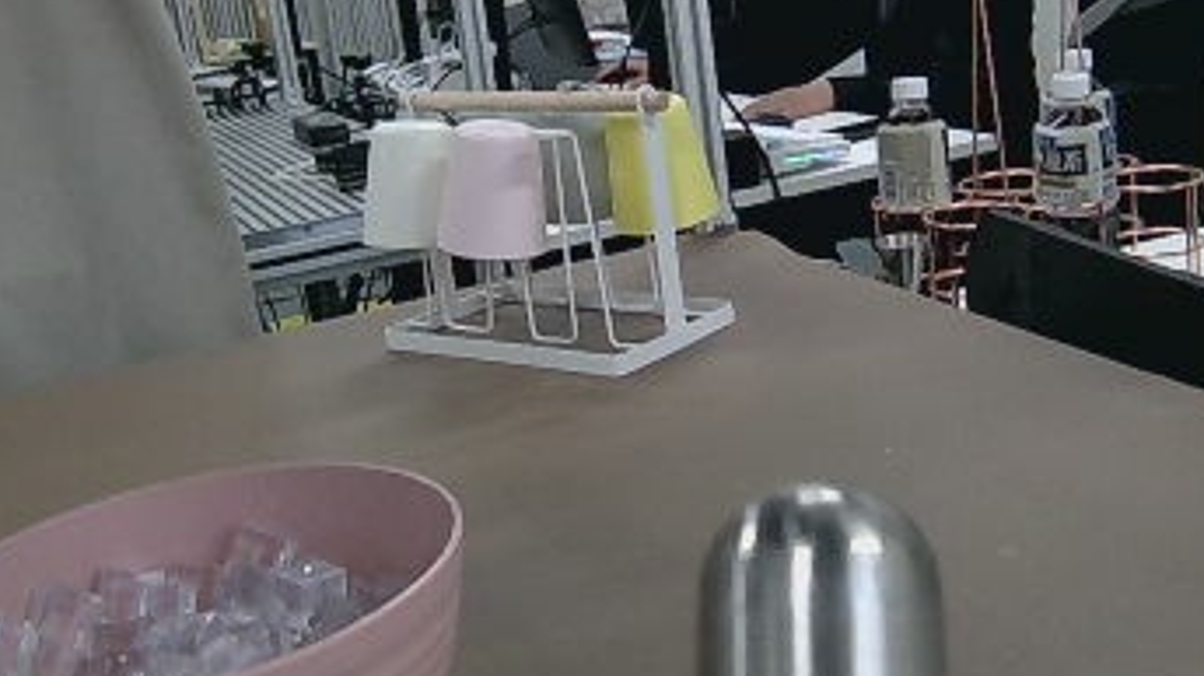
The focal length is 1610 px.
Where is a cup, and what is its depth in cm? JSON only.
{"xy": [491, 201], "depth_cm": 108.8}
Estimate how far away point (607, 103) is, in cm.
109.2
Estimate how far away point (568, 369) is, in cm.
108.7
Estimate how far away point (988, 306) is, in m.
1.184
